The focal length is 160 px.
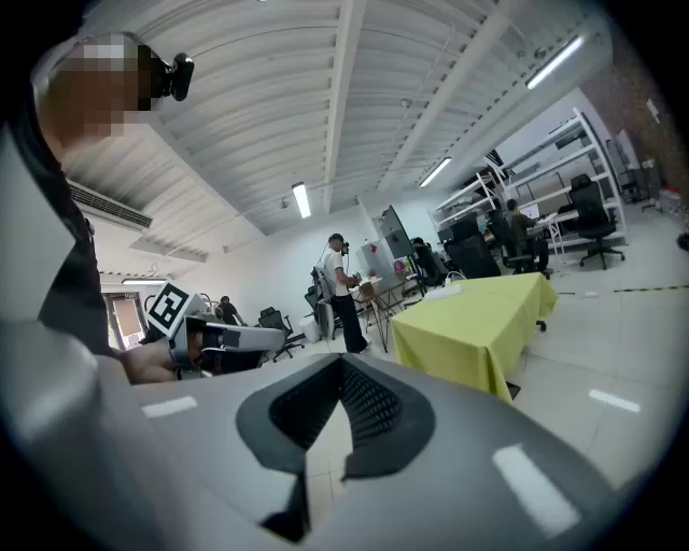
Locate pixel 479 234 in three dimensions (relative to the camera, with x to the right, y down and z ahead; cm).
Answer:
(134.0, -39.3, 129.4)

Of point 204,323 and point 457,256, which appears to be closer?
point 204,323

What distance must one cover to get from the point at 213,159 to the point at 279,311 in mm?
3048

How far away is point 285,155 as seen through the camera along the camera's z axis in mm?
1901

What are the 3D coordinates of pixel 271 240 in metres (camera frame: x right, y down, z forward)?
(-1.756, -0.824, 3.757)

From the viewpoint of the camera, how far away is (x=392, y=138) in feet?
7.325

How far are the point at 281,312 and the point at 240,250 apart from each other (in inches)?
73.62

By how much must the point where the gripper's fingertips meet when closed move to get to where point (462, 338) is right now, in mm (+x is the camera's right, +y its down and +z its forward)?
(408, 165, 347)

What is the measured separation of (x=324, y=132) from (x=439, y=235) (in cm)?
366.1

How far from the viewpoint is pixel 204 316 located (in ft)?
0.565

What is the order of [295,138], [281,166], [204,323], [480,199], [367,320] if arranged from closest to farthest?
[204,323], [295,138], [281,166], [367,320], [480,199]

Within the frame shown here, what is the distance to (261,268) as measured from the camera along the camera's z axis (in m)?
3.674

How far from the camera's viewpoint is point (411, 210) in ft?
13.934

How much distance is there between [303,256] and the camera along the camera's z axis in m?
3.822

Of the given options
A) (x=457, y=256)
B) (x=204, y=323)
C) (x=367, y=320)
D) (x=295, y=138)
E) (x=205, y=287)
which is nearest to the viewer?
(x=204, y=323)

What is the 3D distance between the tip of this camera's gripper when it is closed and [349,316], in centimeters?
186.0

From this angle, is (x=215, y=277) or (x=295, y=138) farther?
(x=215, y=277)

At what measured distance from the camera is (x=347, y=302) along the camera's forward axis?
1.891m

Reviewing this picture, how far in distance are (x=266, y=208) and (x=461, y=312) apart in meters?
3.431

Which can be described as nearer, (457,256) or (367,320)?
(457,256)

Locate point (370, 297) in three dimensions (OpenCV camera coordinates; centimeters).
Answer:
(31.7, 27.2, 183.0)

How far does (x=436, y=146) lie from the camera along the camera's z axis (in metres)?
2.732

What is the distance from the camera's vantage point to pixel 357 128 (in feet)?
6.086

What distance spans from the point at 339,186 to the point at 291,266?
214.6cm

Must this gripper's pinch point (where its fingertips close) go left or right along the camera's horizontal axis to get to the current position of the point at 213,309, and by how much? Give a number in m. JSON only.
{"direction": "left", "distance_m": 0.197}

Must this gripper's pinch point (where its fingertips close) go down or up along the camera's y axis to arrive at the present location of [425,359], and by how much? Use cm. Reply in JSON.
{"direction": "down", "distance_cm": 40.0}

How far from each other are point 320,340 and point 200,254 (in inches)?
145.92
